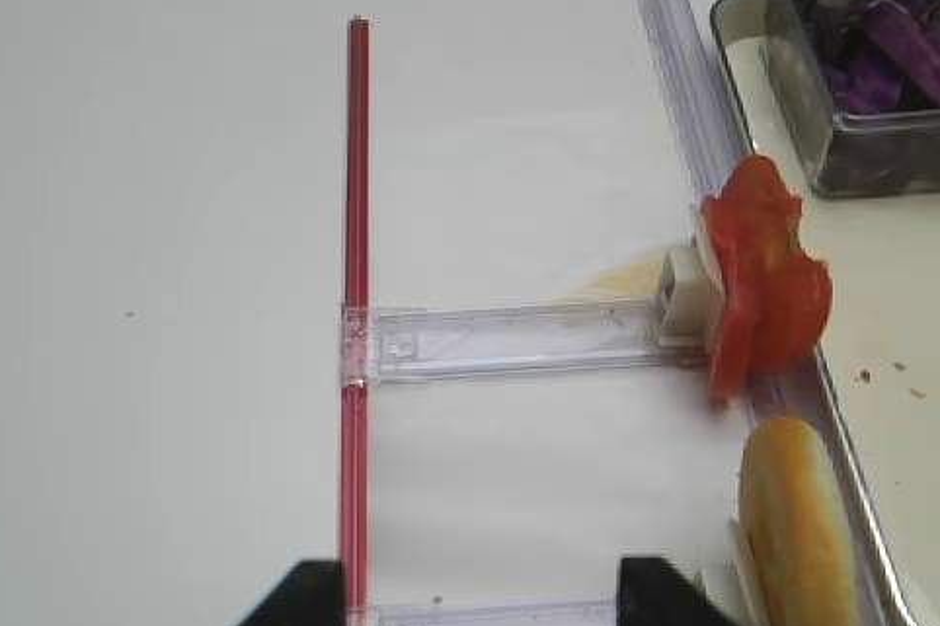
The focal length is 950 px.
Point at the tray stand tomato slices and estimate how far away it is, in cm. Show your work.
Pixel: (765, 275)
Opposite edges: (719, 279), (828, 274)
Span in the image = √((828 − 719)² + (279 − 274)²) = 109 px
Physical span ≈ 3.8 cm
Distance = focal length × physical span ÷ span in the image = 950 × 3.8 ÷ 109 = 33.1 cm
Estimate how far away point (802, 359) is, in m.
0.360
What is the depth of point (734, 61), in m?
0.502
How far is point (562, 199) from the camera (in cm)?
45.4
